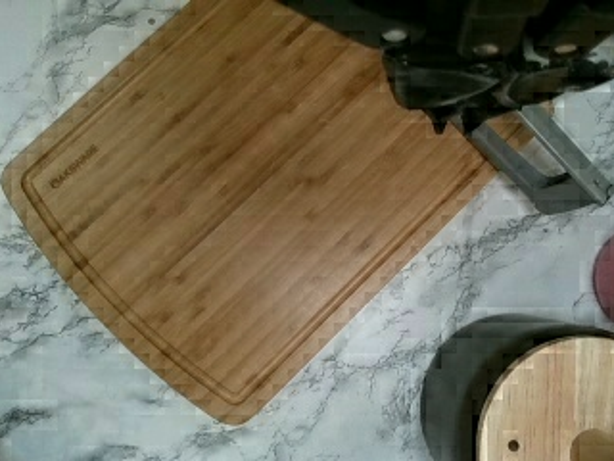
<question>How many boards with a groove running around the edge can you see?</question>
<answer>There is one board with a groove around its edge.</answer>
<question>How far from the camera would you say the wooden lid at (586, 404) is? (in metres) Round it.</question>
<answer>About 0.36 m.</answer>
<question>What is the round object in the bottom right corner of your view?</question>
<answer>It is a round, light wooden piece that looks like a lid, with a dark round shape beside it.</answer>
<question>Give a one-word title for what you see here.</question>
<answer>Kitchenware</answer>
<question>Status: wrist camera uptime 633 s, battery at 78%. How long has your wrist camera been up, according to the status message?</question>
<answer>633 s</answer>
